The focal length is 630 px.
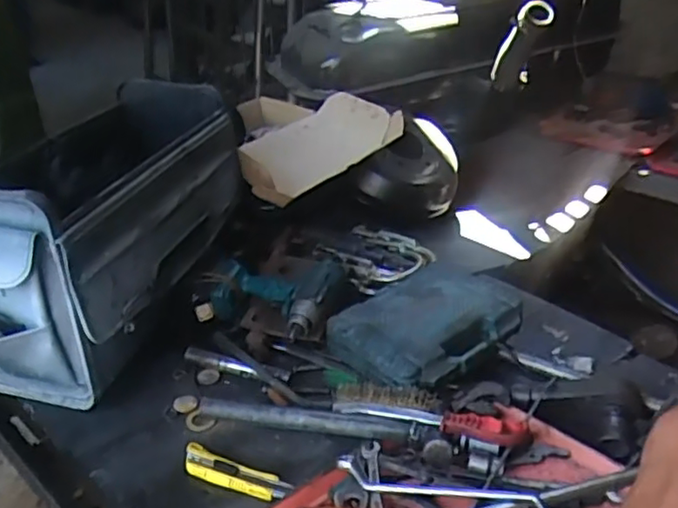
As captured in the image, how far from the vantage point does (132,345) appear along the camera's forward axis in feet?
2.821

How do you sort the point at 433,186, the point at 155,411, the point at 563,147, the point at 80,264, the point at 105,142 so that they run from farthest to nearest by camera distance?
the point at 563,147
the point at 433,186
the point at 105,142
the point at 155,411
the point at 80,264

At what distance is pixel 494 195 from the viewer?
4.897ft

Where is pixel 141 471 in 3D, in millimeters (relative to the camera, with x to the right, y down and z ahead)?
(-232, 256, 734)

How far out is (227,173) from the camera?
1.061 meters

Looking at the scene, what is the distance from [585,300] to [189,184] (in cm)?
115.5

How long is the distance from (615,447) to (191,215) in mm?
651

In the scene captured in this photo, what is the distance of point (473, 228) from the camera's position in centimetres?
130.3

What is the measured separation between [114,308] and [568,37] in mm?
1194

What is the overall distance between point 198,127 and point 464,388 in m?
0.576

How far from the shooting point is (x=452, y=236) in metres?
1.253

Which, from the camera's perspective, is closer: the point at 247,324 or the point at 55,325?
the point at 55,325

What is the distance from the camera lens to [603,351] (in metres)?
0.914

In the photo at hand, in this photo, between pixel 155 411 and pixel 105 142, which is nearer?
pixel 155 411

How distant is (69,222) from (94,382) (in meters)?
0.223

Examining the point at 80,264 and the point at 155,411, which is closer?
the point at 80,264

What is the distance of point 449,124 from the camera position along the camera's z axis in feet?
5.017

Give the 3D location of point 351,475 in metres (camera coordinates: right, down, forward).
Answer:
(0.013, 0.245, 0.701)

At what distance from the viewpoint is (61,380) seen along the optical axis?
80.0 cm

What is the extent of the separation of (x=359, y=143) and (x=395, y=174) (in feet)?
0.302

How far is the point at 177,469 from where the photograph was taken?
2.437 ft

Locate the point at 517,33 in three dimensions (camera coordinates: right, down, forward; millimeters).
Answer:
(332, -412, 1193)

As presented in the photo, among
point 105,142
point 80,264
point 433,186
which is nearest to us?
point 80,264
